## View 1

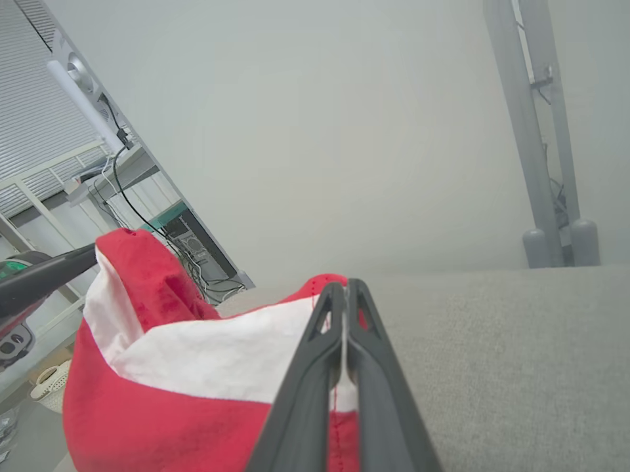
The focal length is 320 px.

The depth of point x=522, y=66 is 45.2 cm.
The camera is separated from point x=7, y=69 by 225.1 cm.
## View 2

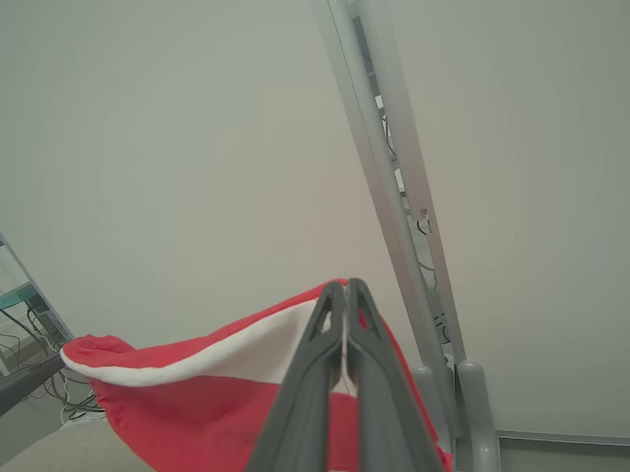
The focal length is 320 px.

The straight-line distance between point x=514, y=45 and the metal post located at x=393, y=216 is 21.0 cm.
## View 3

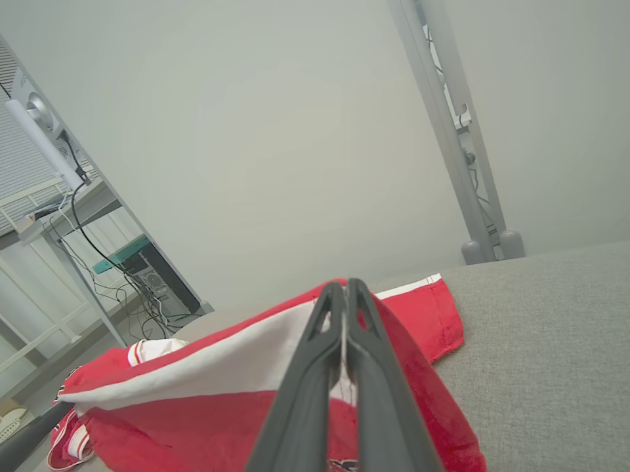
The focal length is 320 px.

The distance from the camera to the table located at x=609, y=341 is 19.7 cm.
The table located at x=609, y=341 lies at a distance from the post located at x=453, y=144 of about 45.4 cm.
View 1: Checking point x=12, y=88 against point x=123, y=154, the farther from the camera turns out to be point x=12, y=88.
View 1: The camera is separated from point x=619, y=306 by 22.8 cm.
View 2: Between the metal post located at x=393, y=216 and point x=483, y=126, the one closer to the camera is point x=483, y=126.
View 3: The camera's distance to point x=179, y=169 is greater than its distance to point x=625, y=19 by 50.4 cm.
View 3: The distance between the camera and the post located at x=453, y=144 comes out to 58.1 cm.
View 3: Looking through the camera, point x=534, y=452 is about 16.1 cm away.
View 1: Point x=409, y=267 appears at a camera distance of 74.7 cm.
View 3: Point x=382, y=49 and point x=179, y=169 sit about 60.3 cm from each other.
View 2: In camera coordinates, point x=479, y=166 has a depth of 35.1 cm.
